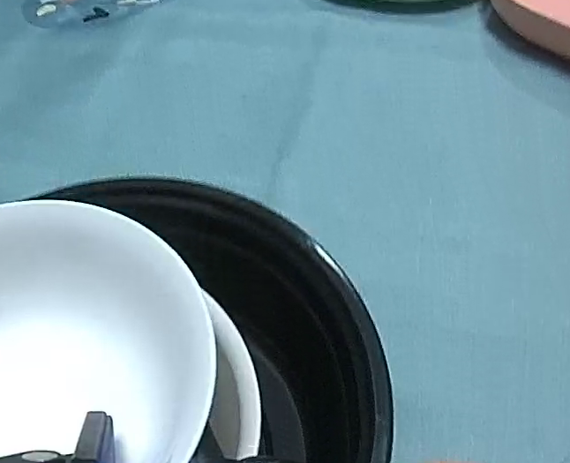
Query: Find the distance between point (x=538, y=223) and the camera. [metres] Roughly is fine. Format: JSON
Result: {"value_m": 0.27}
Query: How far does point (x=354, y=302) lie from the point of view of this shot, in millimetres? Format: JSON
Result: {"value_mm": 187}
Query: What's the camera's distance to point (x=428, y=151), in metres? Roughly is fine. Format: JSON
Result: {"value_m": 0.29}
